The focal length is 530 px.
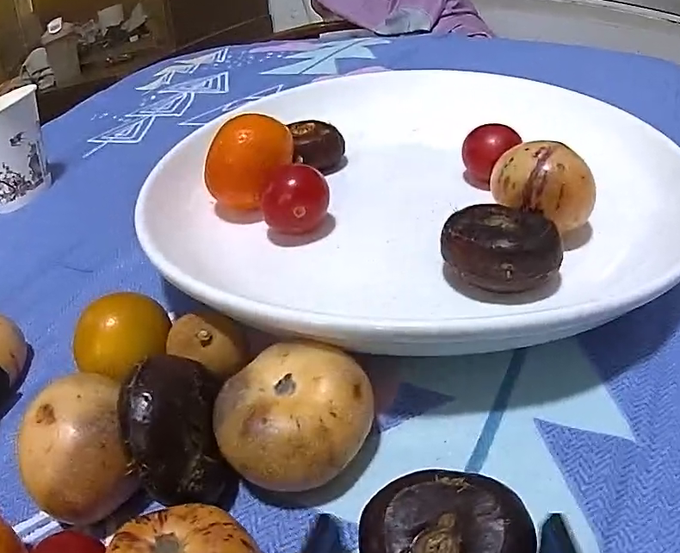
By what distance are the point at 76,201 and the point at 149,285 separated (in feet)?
0.520

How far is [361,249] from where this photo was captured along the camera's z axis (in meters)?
0.219

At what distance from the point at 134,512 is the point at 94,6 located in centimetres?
183.1

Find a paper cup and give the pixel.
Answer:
(5, 156)

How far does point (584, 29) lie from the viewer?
114.0cm

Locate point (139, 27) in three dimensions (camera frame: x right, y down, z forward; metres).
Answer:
(-0.633, -0.782, 1.421)

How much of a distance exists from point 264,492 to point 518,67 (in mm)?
430

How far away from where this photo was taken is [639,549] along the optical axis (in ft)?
0.357

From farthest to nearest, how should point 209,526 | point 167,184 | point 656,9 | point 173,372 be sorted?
point 656,9
point 167,184
point 173,372
point 209,526

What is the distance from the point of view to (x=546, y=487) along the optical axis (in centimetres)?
13.0

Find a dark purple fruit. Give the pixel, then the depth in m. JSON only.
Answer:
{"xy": [448, 548], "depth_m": 0.099}

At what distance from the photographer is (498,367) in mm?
168

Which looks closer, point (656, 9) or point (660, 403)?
point (660, 403)

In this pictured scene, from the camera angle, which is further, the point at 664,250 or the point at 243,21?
the point at 243,21

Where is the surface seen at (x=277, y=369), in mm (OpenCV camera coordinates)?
(-17, 25, 144)

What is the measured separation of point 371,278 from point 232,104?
0.307 meters

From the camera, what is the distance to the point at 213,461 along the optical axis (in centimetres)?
13.3

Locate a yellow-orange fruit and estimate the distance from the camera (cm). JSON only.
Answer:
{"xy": [121, 334], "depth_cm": 16.6}

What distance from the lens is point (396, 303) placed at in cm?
18.9

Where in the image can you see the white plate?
(629, 289)

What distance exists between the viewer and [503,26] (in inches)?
48.77

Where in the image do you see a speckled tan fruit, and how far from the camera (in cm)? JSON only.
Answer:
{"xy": [543, 183], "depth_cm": 18.9}
